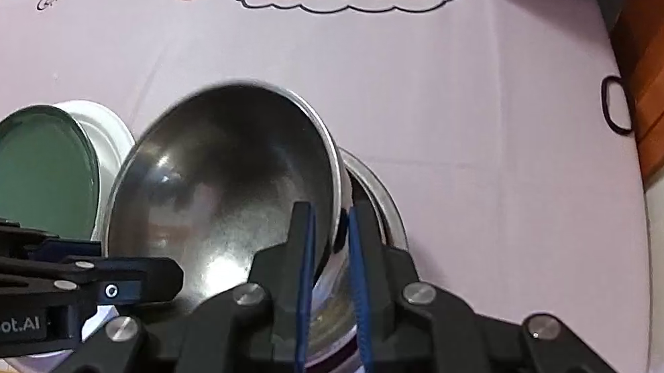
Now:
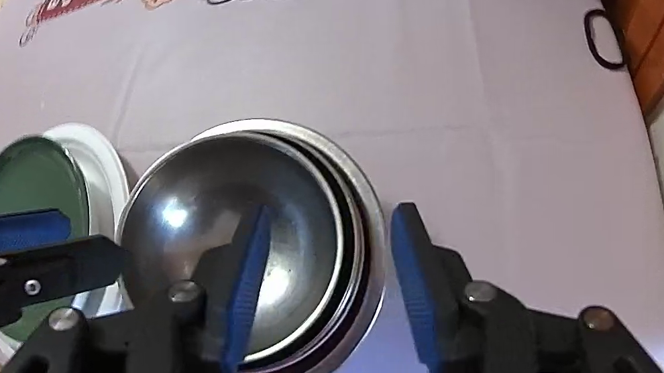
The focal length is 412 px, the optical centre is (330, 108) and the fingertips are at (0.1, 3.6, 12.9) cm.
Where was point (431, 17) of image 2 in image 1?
[462, 59]
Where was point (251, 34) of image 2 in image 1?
[284, 44]
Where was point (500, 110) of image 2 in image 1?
[515, 157]
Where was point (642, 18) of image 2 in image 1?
[655, 93]
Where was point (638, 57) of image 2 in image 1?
[645, 127]
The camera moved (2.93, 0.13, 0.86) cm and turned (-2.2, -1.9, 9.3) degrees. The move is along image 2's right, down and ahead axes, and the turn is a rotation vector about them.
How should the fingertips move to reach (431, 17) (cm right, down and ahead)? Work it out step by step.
Match in image 1: (462, 59)
Lens distortion: small
Without the rotation = (462, 59) rotated by (2.2, 1.9, -9.3) degrees = (467, 20)
Disparity in x = 467 − 431 = 36 px
Pixels from centre = 467 − 330 = 137 px
Depth = (focal length × move right − pixels from centre × move ahead) / disparity = (412 × 2.93 − 137 × 0.86) / 36 = (1207.16 − 117.82) / 36 = 1089.34 / 36 = 30.3 cm
Right of the camera ≈ 7.7 cm
Down from the camera ≈ -6.9 cm
From the fingertips = (right, down, depth) − fingertips = (7.7, -6.9, 30.3) − (0.1, 3.6, 12.9) = (7.6, -10.5, 17.4) cm
Would the fingertips close on that exact spot? no
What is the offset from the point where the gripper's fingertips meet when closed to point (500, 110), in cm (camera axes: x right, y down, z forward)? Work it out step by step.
Match in image 1: (515, 157)
Lens distortion: too large to triangulate
Depth by eye ≈ 24.5 cm
Right of the camera ≈ 10.7 cm
Down from the camera ≈ 0.2 cm
From the fingertips = (right, down, depth) − fingertips = (10.7, 0.2, 24.5) − (0.1, 3.6, 12.9) = (10.6, -3.4, 11.6) cm
Would the fingertips close on that exact spot? no
